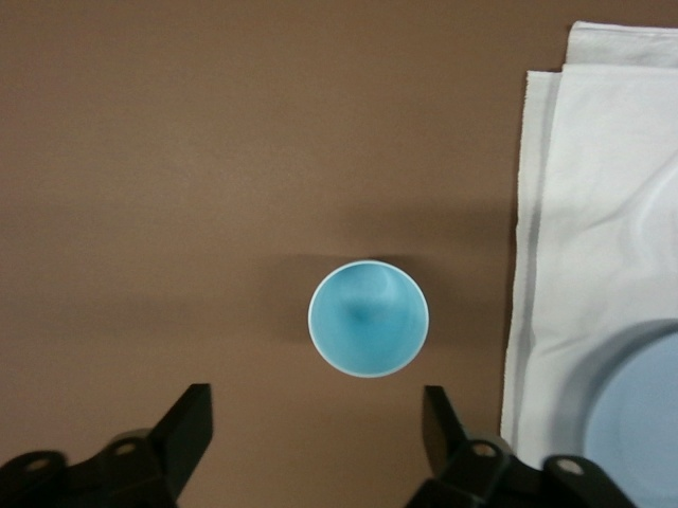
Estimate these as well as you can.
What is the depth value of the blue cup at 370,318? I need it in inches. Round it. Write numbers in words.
thirteen inches
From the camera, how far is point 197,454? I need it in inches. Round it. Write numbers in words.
five inches
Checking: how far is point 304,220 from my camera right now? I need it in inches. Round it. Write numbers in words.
thirteen inches
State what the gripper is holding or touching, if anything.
Nothing
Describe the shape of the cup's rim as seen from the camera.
The cup's rim is round.
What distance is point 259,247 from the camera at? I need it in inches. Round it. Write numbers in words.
thirteen inches
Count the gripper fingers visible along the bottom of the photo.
There are two gripper fingers visible.
